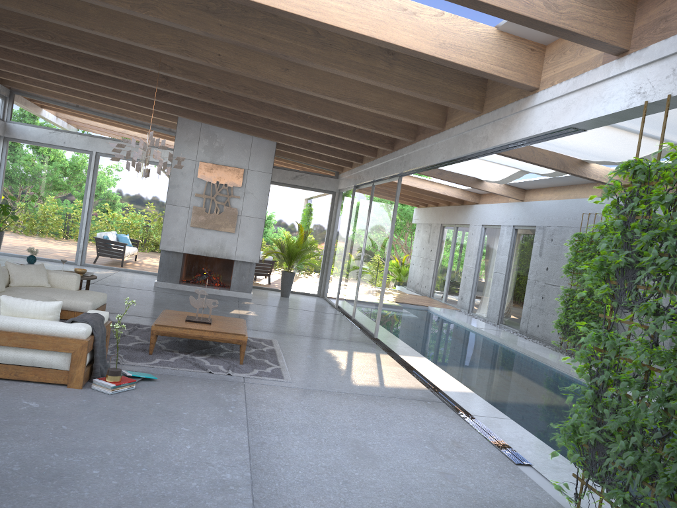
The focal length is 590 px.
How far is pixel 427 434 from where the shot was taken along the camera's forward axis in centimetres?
514

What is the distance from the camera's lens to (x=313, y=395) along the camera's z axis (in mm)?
5815

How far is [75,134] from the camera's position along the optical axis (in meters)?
13.5

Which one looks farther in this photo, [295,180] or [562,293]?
[295,180]

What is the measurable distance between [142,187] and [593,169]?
983 cm

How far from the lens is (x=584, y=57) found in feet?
14.7

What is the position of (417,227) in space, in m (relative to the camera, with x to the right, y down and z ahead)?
(2.93, -0.99, 21.76)

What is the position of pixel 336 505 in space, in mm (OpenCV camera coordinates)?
(-14, 1516, 3534)

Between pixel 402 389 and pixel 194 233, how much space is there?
6898 millimetres

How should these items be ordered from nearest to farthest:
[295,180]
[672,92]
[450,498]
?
[672,92] < [450,498] < [295,180]

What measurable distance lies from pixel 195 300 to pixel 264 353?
1102 millimetres

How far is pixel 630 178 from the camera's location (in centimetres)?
378

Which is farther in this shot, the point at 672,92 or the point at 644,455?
the point at 672,92

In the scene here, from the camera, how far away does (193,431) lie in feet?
14.4

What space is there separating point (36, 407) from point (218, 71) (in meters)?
5.18

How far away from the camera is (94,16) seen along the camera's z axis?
6614 millimetres

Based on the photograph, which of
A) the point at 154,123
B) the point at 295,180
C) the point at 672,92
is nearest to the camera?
the point at 672,92

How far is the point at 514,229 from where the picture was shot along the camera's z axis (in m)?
14.4

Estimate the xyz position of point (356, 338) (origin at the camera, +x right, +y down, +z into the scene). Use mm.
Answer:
(283, 1372, 9467)

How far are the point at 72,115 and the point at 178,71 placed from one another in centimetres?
694

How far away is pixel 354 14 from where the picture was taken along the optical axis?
15.7ft

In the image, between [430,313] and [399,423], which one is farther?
[430,313]

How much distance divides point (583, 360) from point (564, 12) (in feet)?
7.49
